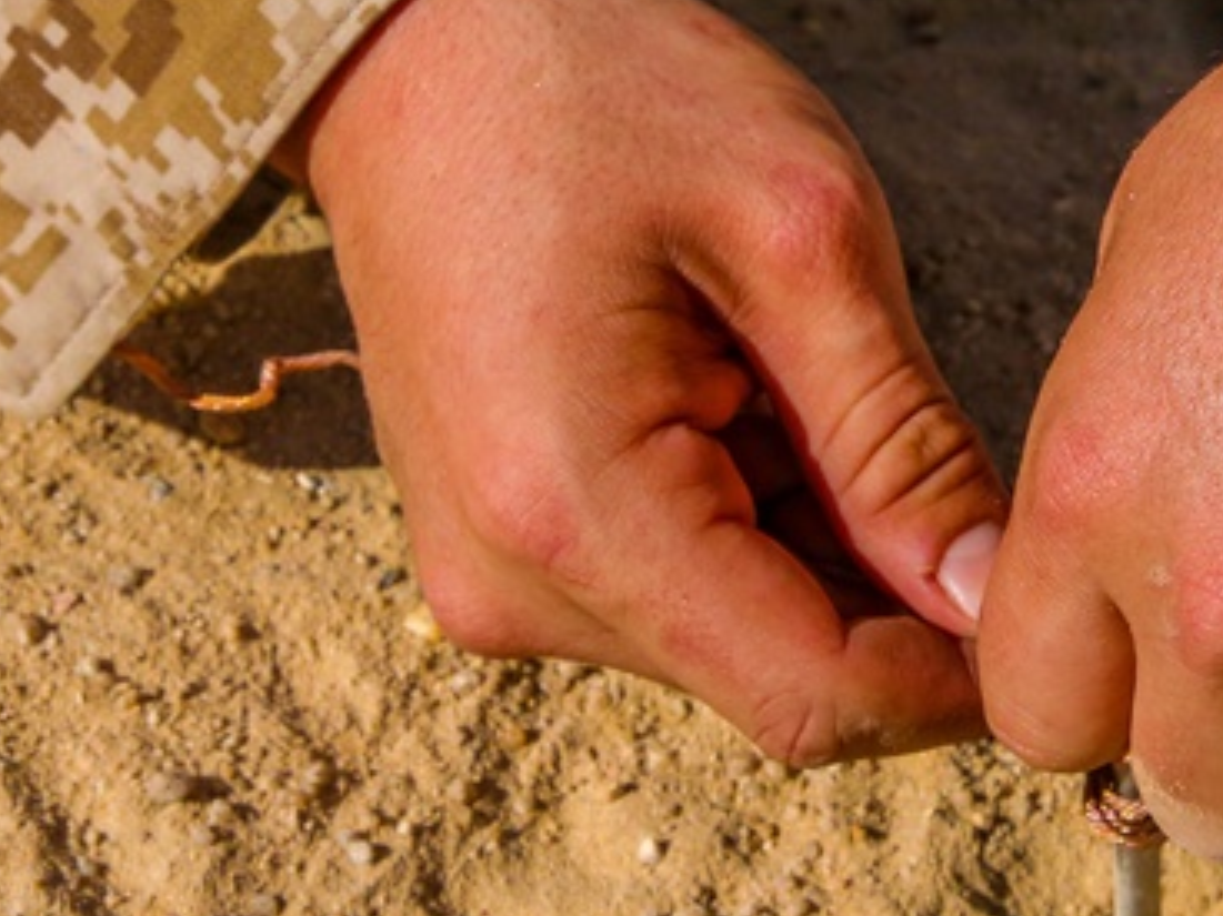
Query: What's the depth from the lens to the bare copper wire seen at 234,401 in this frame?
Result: Around 54.2 cm.
